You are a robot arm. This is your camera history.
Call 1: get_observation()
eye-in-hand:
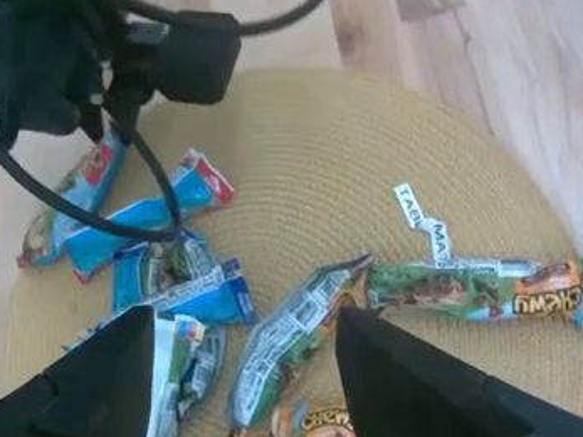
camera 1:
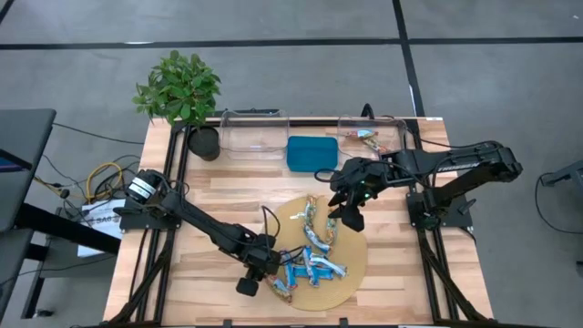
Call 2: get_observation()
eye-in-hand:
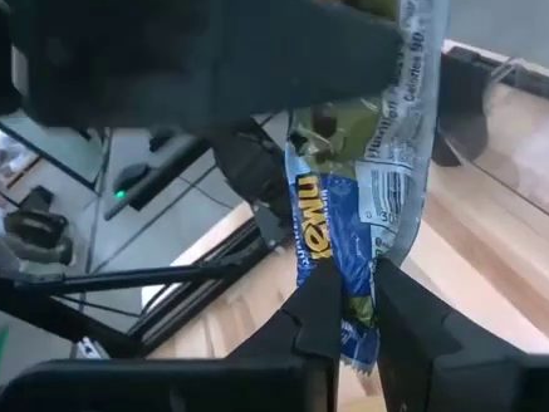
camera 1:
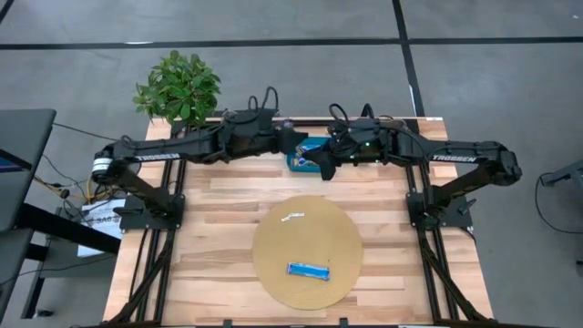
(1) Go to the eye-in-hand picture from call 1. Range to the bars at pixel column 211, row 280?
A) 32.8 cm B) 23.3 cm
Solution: A) 32.8 cm
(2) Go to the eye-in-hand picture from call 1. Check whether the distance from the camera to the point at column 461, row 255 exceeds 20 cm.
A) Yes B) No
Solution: A) Yes
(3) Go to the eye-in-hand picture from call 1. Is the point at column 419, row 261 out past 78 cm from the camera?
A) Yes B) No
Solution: B) No
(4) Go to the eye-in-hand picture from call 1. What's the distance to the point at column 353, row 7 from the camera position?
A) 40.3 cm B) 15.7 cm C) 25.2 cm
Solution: A) 40.3 cm
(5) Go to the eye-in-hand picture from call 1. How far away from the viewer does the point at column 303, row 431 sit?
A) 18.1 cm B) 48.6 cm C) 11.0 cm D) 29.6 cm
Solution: D) 29.6 cm
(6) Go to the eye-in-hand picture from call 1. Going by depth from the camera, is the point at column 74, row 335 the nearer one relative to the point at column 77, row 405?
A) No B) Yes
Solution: A) No
